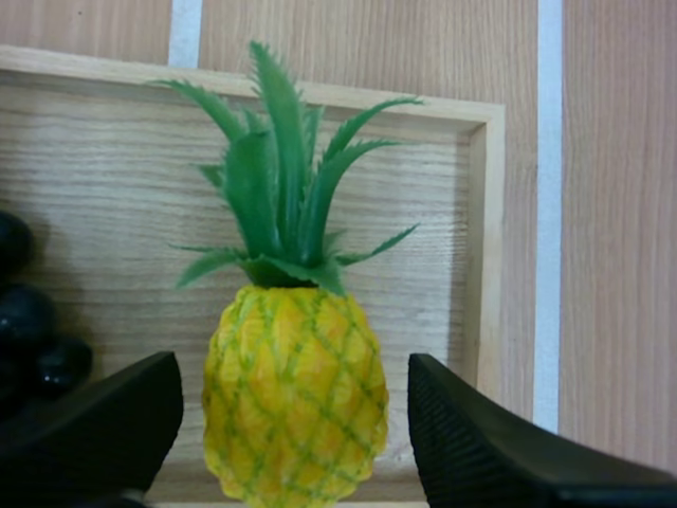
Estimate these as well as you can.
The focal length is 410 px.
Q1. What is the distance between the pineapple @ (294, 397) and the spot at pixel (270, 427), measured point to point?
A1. 0.4 inches.

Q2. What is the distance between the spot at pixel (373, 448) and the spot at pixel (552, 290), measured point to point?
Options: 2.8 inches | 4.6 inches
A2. 4.6 inches

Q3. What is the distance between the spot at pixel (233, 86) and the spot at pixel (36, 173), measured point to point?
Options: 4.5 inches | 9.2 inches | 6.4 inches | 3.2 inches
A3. 3.2 inches

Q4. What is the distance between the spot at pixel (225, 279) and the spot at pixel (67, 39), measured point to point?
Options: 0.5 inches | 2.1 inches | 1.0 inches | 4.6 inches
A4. 4.6 inches

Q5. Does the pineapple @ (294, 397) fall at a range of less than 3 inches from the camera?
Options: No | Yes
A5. No

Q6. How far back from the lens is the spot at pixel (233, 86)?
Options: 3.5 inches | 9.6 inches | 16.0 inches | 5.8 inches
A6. 5.8 inches

